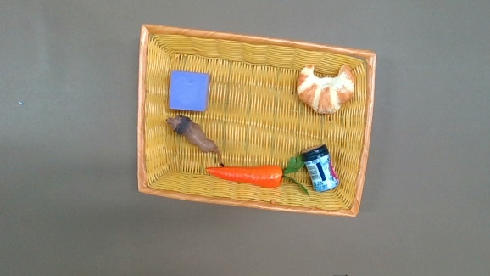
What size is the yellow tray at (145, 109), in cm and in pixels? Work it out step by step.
True size ≈ 39.7 cm
Edges: (138, 109), (371, 134)
Size in pixels = √((371 − 138)² + (134 − 109)²) = 234 px
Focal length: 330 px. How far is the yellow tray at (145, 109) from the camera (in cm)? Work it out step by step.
Depth = focal length × true size / size in pixels = 330 × 39.7 / 234 = 56.0 cm
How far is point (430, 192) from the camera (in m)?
0.641
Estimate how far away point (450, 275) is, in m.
0.663
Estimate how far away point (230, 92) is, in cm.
61.0
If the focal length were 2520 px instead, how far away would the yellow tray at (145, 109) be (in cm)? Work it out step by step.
Depth = focal length × true size / size in pixels = 2520 × 39.7 / 234 = 427.5 cm
